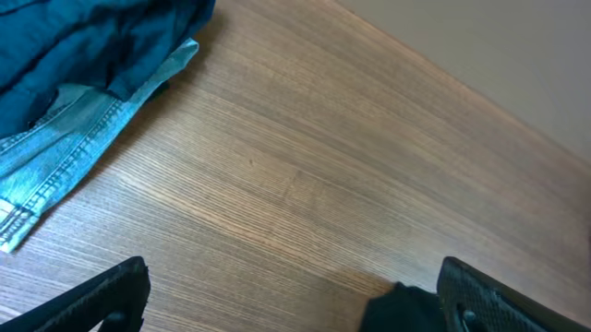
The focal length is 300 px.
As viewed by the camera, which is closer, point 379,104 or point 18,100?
point 18,100

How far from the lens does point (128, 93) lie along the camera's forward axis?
0.874 feet

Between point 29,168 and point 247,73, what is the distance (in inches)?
9.32

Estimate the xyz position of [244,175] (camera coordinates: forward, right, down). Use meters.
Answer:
(0.334, -0.058, 0.010)

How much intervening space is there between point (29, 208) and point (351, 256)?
31.3 centimetres

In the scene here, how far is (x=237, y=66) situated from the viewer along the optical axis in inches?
14.58

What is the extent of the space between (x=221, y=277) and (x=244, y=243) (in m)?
0.039

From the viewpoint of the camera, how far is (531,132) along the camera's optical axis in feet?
1.754

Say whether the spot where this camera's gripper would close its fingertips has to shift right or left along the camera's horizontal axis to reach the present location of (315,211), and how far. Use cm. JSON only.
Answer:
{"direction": "right", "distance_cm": 2.3}

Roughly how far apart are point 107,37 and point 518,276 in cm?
57.2

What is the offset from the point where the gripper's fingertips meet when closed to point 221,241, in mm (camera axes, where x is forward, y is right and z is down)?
(211, -76, 42)

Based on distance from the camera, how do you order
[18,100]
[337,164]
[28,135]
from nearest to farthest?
[18,100]
[28,135]
[337,164]

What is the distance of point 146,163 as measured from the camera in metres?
0.303

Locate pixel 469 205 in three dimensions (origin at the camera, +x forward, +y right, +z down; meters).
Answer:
(0.434, 0.253, 0.056)

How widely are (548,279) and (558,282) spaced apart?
22mm

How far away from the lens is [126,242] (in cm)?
27.7

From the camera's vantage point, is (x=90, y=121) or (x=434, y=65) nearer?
(x=90, y=121)

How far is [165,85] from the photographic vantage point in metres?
0.324

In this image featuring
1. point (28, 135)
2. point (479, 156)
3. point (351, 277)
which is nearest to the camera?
point (28, 135)

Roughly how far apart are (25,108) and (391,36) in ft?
1.544

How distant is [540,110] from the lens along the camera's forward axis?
502mm

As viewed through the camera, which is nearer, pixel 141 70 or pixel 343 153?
pixel 141 70

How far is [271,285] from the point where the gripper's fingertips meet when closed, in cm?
23.4

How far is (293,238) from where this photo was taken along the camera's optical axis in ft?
1.091

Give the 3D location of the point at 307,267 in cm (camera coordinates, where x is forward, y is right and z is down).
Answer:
(32.8, 1.2, 11.1)

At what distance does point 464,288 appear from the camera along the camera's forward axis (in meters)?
0.081

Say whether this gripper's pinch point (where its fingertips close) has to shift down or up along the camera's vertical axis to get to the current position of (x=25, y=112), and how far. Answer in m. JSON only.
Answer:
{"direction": "up", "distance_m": 0.071}
